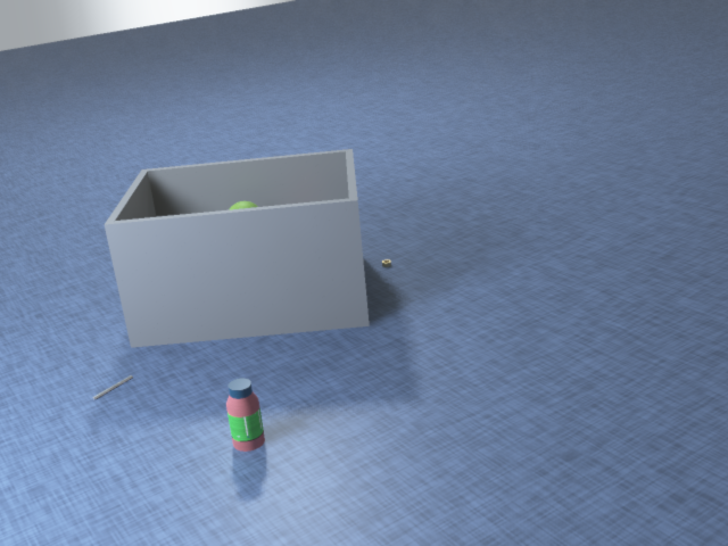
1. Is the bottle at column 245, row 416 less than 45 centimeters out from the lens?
no
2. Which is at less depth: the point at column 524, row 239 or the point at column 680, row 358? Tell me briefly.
The point at column 680, row 358 is closest.
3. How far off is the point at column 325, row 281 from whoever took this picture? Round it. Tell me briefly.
That's 139 centimeters.
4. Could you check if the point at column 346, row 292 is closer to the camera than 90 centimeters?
no
